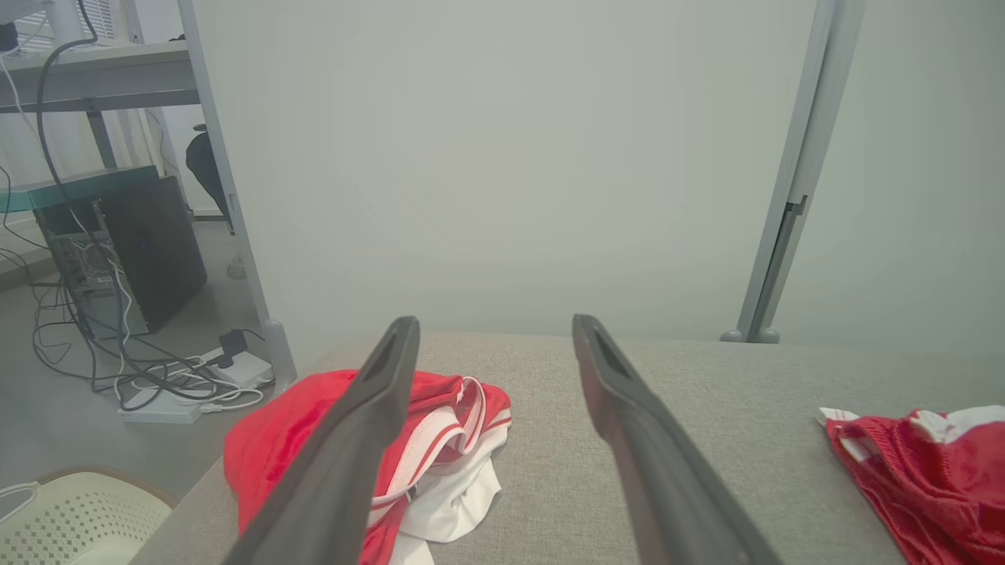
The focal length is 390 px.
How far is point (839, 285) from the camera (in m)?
0.71
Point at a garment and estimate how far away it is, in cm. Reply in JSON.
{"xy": [922, 460], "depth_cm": 23.8}
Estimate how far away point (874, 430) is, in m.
0.26
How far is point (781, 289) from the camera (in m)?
0.73
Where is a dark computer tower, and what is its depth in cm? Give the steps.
Pixel: (134, 216)
Edges: (105, 191), (148, 332)
Apparent span = sqrt((148 - 105)^2 + (332 - 191)^2) = 147 px
Real span ≈ 46.6 cm
Depth = focal length * real span / apparent span = 390 * 46.6 / 147 = 123.6 cm
